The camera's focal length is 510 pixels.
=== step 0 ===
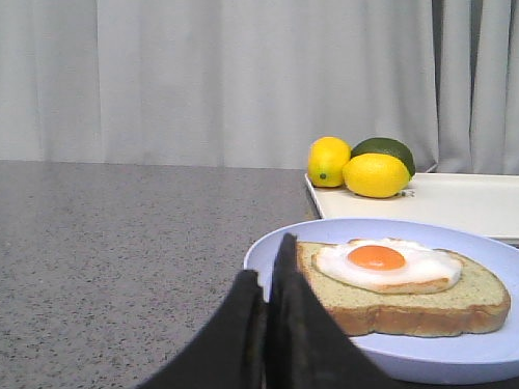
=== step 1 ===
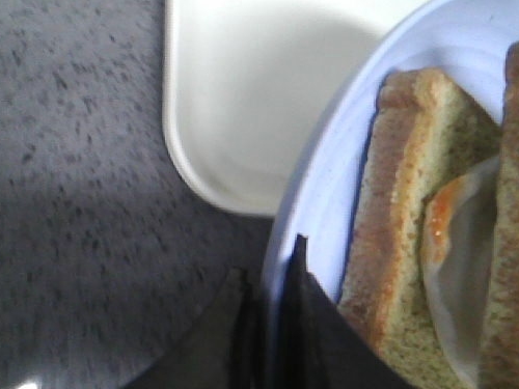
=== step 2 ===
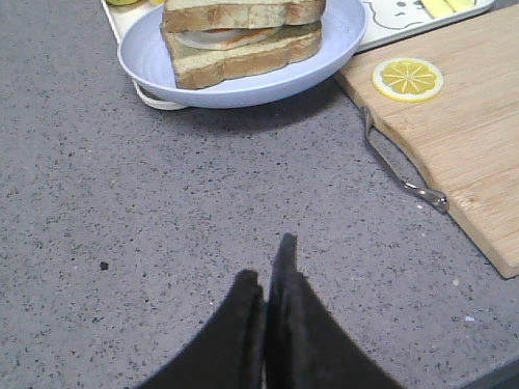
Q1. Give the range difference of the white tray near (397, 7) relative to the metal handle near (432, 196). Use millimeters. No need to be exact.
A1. 177

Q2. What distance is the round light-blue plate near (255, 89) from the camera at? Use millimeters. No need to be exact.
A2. 377

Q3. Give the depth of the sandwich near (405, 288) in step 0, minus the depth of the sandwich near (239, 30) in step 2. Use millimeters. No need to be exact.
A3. -111

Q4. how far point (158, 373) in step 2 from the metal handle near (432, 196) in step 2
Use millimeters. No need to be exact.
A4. 316

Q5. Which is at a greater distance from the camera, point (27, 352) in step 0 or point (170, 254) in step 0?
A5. point (170, 254) in step 0

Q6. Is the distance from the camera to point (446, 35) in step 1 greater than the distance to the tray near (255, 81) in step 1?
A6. No

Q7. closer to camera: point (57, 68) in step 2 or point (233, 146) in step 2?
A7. point (233, 146) in step 2

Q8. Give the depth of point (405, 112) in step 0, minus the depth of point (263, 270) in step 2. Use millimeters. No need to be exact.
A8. 444

